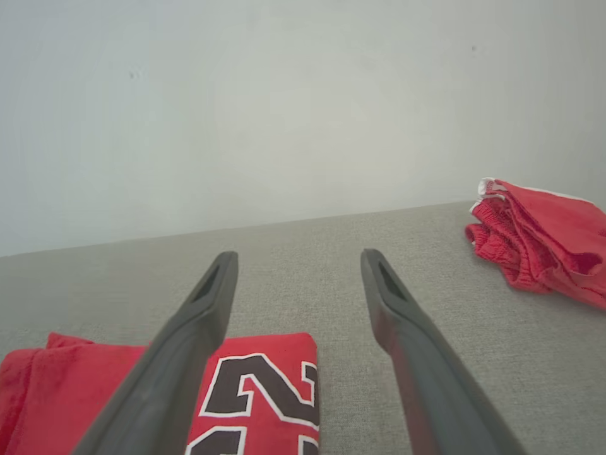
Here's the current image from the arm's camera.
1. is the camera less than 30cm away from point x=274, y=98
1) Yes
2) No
2
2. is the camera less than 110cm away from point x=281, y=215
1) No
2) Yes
2
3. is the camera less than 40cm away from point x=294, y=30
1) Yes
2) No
2
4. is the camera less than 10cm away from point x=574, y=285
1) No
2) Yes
1
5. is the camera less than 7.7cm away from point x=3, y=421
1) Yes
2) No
2
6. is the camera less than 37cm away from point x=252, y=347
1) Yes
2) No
1
